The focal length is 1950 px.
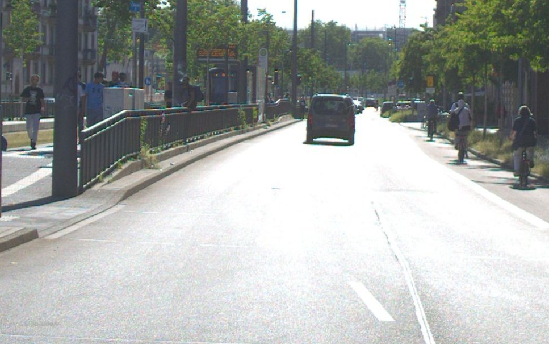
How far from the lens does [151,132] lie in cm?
3772

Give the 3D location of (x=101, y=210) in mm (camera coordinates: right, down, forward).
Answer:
(-2586, 562, 29028)

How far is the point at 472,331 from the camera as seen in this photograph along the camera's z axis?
1455cm

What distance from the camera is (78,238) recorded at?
74.5 ft

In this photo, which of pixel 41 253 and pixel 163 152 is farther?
pixel 163 152

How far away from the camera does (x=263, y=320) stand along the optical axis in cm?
1555

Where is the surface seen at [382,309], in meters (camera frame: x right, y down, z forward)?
(0.90, 1.13, 16.18)

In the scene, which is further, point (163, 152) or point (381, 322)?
point (163, 152)

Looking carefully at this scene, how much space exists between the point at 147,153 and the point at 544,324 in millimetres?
22299

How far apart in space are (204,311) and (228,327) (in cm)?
102

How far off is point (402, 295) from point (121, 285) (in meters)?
2.55

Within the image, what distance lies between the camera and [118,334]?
13.8 m

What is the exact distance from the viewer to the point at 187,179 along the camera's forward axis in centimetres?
3950

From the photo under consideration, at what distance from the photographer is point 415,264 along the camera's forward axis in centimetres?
2094

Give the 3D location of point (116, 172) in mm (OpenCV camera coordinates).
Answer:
(-2595, -2, 31841)

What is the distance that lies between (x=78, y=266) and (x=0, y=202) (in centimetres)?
1046

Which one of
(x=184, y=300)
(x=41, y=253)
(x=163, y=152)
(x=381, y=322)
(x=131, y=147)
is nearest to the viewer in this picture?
(x=381, y=322)

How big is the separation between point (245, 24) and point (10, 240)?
154ft

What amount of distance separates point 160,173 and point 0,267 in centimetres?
2076

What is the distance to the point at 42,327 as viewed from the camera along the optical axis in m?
13.9

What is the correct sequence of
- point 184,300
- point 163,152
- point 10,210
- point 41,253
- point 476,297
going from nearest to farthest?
point 184,300 < point 476,297 < point 41,253 < point 10,210 < point 163,152

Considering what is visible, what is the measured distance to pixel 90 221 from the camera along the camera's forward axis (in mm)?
26275

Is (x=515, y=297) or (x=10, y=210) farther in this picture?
(x=10, y=210)
